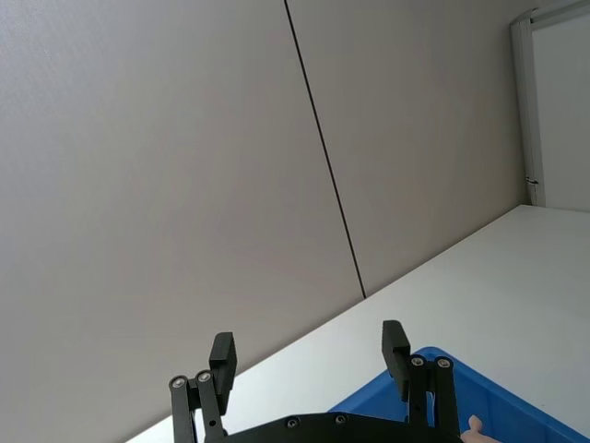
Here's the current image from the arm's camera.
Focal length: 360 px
Find the depth of the pink doll near (475, 425).
[1] 74.4 inches
[2] 11.7 inches
[3] 21.7 inches
[4] 40.2 inches
2
Which is farther away in this picture, the spot at pixel (265, 90) or the box near (499, 406)?
[1] the spot at pixel (265, 90)
[2] the box near (499, 406)
1
depth of the spot at pixel (61, 295)
[1] 7.8 inches
[2] 15.8 inches
[3] 64.3 inches
[4] 31.9 inches
2
how far away is the spot at pixel (324, 268) from the camera in this shot
[1] 22.4 inches
[2] 11.9 inches
[3] 42.0 inches
[4] 6.3 inches
1
From where the camera is, is the spot at pixel (257, 221) the more distant one compared to the spot at pixel (15, 129)?
[1] Yes
[2] No
1
Camera-to-spot at pixel (265, 222) range?
[1] 20.1 inches
[2] 33.9 inches
1
